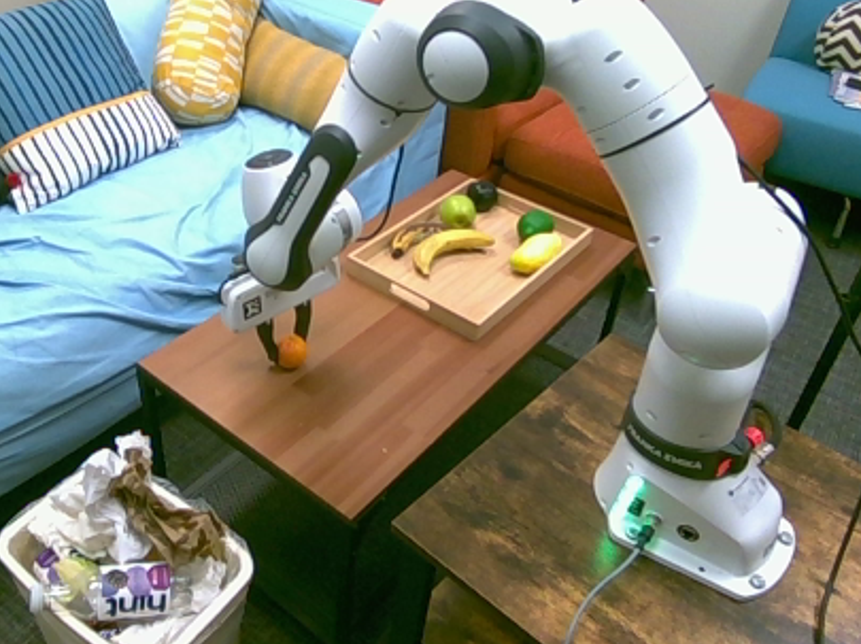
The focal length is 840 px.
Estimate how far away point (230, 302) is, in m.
1.22
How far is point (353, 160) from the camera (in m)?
0.97
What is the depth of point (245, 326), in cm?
124.4
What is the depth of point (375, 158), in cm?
98.5
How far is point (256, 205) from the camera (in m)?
1.16
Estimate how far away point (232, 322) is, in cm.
122.7
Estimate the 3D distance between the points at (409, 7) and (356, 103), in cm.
12.4
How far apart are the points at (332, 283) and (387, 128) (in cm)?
40.5
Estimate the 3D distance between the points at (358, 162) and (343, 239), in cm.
17.0
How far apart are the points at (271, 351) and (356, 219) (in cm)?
28.6
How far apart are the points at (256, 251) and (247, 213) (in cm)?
11.1
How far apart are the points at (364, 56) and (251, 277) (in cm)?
41.0
